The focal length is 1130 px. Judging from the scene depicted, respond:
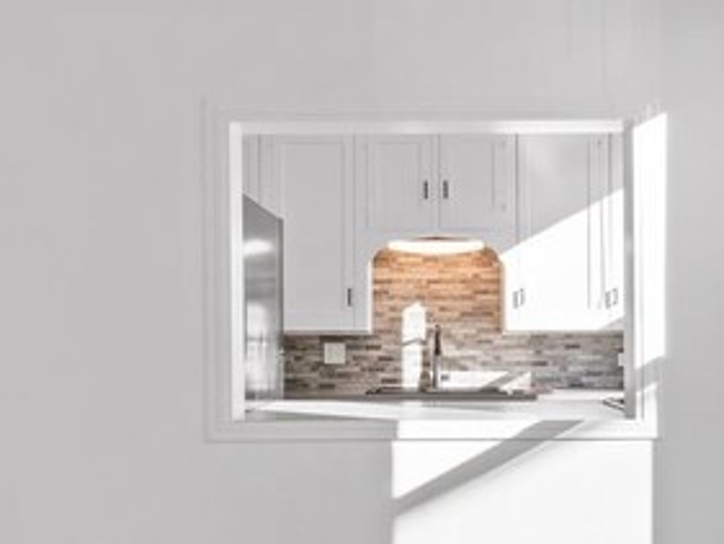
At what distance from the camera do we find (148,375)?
3.13 metres

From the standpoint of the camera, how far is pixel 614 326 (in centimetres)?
592

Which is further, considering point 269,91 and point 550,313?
point 550,313

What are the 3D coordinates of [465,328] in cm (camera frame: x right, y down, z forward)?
(59, 32, 637)

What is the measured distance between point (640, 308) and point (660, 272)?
0.38ft

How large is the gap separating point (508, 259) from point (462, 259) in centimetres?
50

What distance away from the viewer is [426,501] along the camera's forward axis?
3.08 m

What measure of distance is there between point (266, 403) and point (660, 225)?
1.34 m

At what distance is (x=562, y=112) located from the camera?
3.07 metres

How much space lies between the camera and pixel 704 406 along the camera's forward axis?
3055mm

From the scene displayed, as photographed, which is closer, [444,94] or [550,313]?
[444,94]

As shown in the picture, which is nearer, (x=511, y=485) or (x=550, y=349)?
(x=511, y=485)

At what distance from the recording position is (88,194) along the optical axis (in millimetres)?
3156

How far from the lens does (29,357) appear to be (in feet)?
10.3

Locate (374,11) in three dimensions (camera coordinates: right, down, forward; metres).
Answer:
(0.04, -0.72, 3.13)

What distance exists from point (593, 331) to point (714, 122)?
9.98 ft

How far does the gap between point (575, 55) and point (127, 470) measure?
1.67 m

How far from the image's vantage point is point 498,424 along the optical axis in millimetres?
3083

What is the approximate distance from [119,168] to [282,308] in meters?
2.92

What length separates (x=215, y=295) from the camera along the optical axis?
3.12 meters

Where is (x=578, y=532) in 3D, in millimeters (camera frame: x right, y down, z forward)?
(593, 712, 3055)
